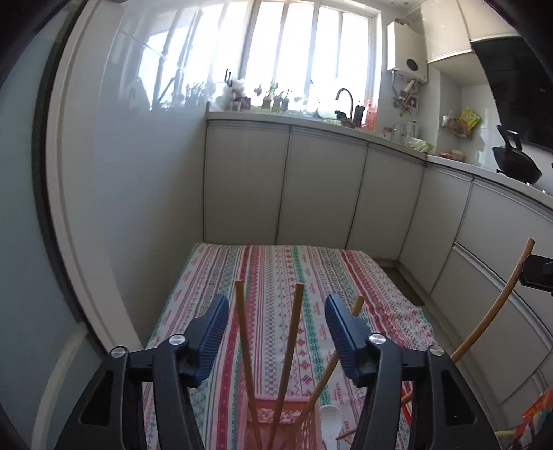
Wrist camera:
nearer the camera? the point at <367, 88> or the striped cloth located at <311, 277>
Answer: the striped cloth located at <311, 277>
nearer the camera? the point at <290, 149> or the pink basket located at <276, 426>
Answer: the pink basket located at <276, 426>
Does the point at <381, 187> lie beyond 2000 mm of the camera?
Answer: nope
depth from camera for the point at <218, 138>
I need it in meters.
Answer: 0.909 m
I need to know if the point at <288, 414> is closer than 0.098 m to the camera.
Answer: nope
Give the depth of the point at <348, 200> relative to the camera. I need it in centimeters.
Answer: 106.1 cm
